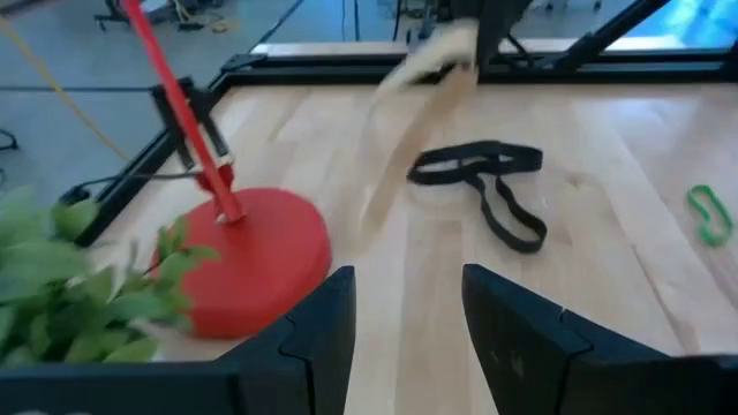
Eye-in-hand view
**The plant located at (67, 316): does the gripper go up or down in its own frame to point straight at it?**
Down

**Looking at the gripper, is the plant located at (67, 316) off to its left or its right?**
Left

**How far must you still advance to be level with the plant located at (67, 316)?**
Approx. 3.1 centimetres

